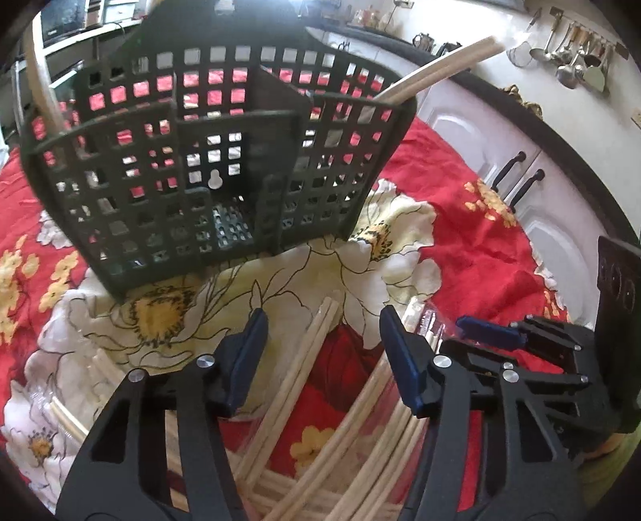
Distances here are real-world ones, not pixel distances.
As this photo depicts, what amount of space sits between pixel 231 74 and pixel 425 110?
0.69m

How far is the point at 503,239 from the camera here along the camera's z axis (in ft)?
0.82

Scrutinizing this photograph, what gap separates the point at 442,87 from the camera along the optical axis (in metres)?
0.51

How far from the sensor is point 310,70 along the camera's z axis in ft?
0.43

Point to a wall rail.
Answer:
[588, 29]

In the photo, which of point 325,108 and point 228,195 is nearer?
point 325,108

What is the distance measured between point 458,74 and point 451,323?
0.62 m

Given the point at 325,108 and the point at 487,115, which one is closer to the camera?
the point at 325,108

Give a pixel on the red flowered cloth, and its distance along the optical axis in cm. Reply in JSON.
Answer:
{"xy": [472, 241], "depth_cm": 23.2}

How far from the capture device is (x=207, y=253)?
126 millimetres

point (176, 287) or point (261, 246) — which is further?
point (261, 246)

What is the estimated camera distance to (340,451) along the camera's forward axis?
0.10 meters

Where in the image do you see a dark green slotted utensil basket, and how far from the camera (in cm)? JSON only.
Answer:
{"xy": [208, 168], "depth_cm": 15.5}

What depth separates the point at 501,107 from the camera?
1.145 ft

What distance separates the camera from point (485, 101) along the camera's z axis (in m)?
0.39

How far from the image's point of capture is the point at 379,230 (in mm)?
183

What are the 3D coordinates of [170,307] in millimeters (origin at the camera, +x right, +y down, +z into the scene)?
(-80, 28, 113)

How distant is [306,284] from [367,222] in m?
0.08

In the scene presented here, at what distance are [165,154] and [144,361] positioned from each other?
0.10 metres

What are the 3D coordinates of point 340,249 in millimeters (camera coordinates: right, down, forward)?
(14, -4, 166)
